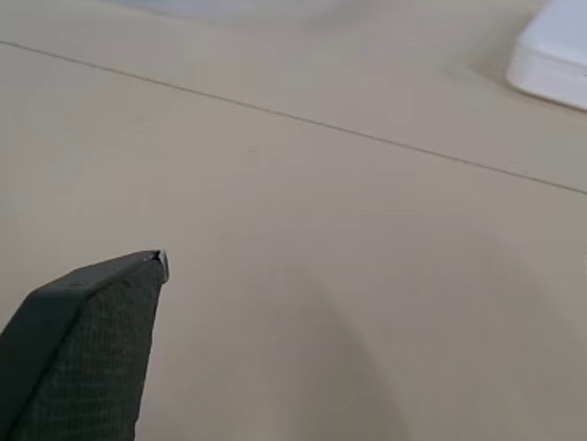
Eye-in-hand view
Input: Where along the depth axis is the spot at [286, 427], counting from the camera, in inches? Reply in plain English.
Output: 5.6 in or so.
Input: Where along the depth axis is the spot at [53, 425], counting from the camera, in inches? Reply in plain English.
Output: 2.5 in or so.
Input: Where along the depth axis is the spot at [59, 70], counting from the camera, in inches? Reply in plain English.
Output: 11.8 in or so.
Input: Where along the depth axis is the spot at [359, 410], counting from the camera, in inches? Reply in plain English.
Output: 5.9 in or so.
